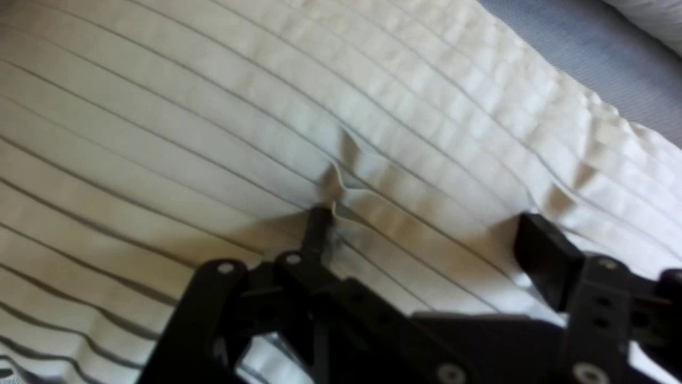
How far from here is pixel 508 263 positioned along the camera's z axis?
0.516 ft

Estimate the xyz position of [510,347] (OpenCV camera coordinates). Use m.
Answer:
(0.036, 0.034, 0.086)

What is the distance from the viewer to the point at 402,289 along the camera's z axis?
6.13 inches

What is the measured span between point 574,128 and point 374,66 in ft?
0.309

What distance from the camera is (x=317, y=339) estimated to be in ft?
0.329

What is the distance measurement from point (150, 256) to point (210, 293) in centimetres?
5.7

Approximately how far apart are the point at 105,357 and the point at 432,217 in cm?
13.3

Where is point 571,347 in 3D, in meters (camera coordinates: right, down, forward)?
(0.043, 0.029, 0.074)

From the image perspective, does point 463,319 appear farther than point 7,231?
No

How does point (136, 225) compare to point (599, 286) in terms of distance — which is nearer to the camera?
point (599, 286)

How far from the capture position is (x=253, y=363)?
0.143 metres

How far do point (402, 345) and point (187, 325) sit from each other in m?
0.049

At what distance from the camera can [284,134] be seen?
0.156 meters

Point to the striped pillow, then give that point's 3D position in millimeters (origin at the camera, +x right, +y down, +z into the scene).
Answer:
[160, 122], at (-71, -27, 150)

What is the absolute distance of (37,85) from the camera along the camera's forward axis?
146 millimetres

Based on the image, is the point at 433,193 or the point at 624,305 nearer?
the point at 624,305

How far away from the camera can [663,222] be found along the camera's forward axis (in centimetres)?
17.3

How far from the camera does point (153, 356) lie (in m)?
0.081
